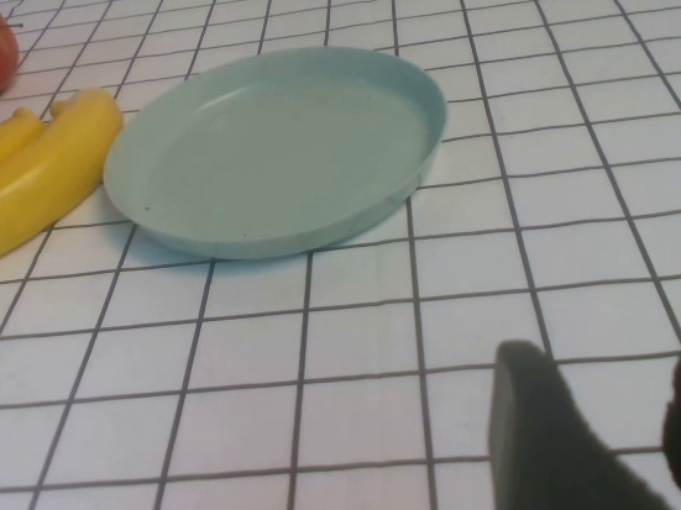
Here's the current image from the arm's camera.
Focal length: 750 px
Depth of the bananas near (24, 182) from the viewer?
Looks like 39.8 centimeters.
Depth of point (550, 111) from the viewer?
Looks like 42.9 centimeters.
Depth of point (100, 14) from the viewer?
Looks like 66.2 centimeters.
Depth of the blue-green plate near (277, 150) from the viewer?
Looks like 43.9 centimeters.
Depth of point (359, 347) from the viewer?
Looks like 31.6 centimeters.
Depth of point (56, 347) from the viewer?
Looks like 34.6 centimeters.
